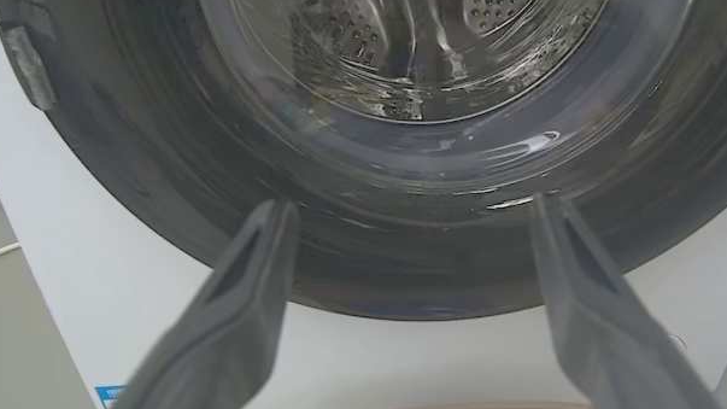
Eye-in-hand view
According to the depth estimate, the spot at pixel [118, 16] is thirty-three centimetres from the camera.
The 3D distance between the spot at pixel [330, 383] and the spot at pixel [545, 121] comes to thirty centimetres.
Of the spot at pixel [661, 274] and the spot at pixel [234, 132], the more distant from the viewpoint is the spot at pixel [661, 274].
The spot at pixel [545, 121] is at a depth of forty-two centimetres.
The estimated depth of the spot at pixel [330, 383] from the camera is fifty-four centimetres.
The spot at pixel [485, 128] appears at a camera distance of forty-three centimetres.
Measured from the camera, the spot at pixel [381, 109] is forty-three centimetres away.
